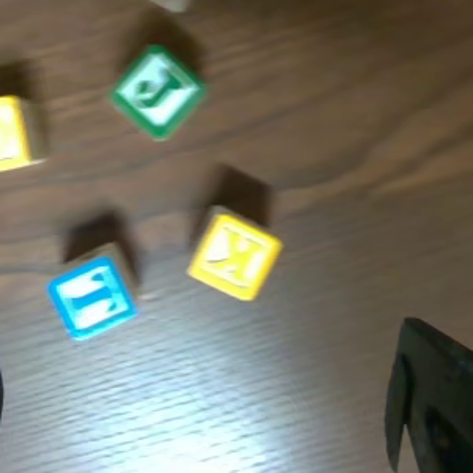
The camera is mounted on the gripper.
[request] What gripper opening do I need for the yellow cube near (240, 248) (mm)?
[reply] Around 32 millimeters across.
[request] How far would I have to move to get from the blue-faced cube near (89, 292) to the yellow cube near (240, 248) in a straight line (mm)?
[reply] It's about 68 millimeters.
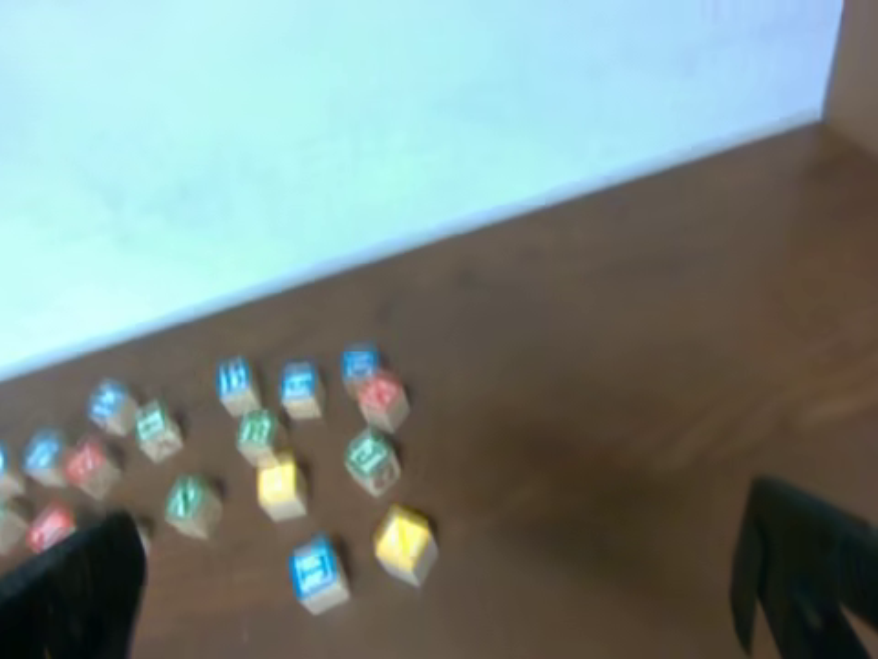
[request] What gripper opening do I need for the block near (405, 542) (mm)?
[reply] Around 45 millimeters across.
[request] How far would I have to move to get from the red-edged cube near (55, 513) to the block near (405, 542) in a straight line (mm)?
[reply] It's about 303 millimeters.
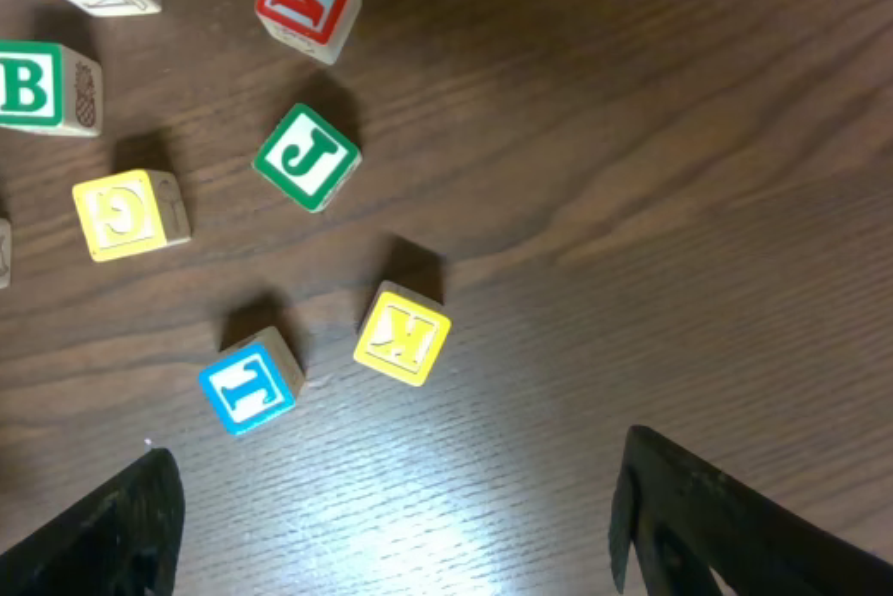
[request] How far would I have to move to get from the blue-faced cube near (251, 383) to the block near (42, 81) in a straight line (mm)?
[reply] It's about 137 millimeters.
